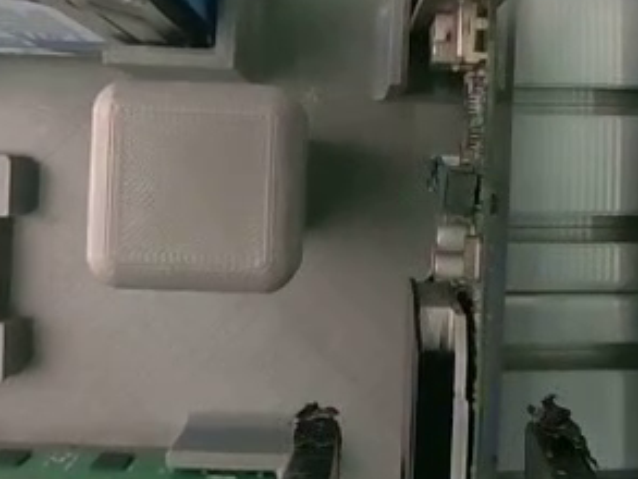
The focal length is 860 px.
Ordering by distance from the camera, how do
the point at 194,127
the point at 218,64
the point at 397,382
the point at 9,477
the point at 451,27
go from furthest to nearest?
the point at 397,382
the point at 9,477
the point at 218,64
the point at 451,27
the point at 194,127

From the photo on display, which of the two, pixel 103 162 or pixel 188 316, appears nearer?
pixel 103 162

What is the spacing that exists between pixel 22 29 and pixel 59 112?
5.0cm

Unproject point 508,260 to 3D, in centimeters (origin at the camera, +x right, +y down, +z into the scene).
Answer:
(5.9, 0.6, 26.4)

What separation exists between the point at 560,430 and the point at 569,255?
128 mm

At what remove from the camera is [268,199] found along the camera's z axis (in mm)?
119

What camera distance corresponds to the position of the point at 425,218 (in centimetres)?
25.8

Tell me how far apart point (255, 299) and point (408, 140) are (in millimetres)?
66

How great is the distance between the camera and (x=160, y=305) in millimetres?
263

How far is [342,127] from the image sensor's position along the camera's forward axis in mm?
257

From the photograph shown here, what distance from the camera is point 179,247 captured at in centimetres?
11.9

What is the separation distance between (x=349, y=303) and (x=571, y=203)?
0.075 m

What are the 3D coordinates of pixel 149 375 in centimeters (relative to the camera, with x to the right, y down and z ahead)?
(-5.0, 4.0, 26.5)

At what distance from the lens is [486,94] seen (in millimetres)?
182

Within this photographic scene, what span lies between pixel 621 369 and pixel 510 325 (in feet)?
0.123

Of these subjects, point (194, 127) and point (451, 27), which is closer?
point (194, 127)

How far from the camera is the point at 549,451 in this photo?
13.4cm

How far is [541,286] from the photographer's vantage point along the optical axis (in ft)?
0.864

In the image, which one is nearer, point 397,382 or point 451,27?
point 451,27

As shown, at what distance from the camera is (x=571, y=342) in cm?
26.4

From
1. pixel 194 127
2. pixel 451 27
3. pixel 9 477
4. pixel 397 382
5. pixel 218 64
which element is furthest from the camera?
pixel 397 382

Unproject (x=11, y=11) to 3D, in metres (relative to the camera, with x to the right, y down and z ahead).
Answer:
(-0.067, -0.050, 0.190)
